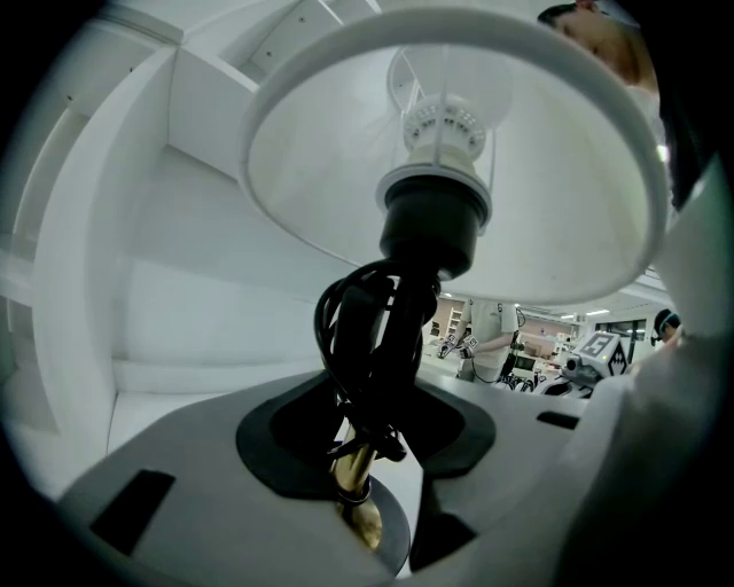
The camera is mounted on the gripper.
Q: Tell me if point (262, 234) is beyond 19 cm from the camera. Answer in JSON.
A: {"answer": true}
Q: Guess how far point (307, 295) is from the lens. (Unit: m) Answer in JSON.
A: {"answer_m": 0.517}
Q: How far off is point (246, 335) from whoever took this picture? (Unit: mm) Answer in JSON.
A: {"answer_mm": 374}
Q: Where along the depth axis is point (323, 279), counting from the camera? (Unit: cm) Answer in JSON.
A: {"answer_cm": 56.2}
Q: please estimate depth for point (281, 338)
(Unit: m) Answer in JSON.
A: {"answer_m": 0.457}
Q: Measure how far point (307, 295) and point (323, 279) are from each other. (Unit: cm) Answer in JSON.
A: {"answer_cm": 8.0}
